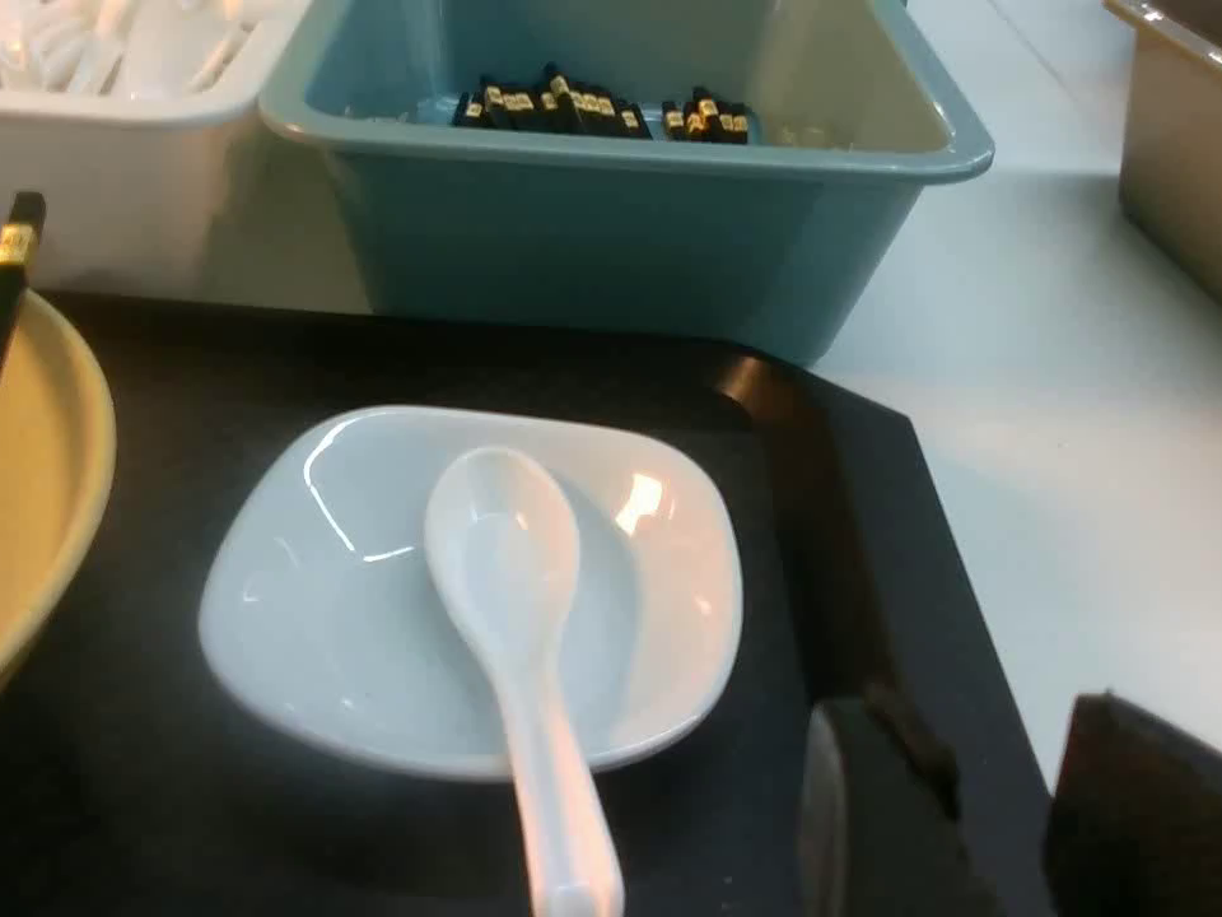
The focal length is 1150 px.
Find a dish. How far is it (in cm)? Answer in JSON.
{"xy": [339, 657], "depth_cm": 27.8}
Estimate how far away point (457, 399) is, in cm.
39.4
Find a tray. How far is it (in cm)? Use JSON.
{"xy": [124, 800], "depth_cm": 26.7}
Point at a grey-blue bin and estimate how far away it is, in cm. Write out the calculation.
Position in the image: (707, 240)
Edge pixels: (332, 182), (955, 182)
Size in pixels = 955 - 332 = 623 px
Physical size ≈ 20.5 cm
Distance = focal length · physical size / size in pixels = 1150 · 20.5 / 623 = 37.8 cm
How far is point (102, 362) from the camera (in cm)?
39.8
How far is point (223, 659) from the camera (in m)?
0.263
